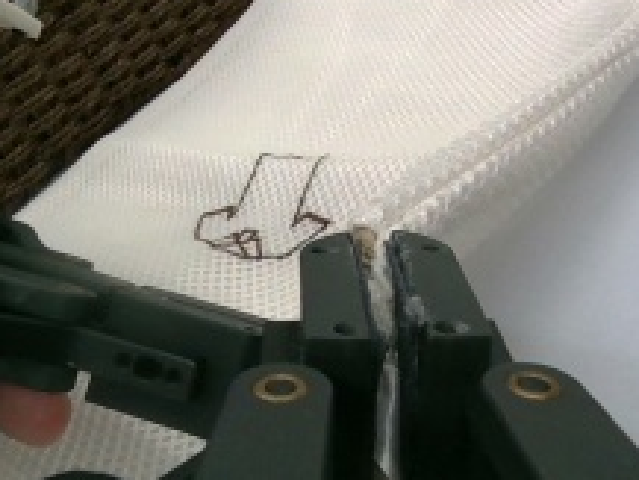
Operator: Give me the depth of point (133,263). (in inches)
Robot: 10.4 in.
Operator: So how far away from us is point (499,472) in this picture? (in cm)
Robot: 6.4 cm.
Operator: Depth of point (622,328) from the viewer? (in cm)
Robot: 16.9 cm.
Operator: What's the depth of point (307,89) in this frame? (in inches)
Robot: 13.3 in.
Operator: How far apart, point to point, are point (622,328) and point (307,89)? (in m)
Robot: 0.216 m.
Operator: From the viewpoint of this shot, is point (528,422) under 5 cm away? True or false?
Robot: False.
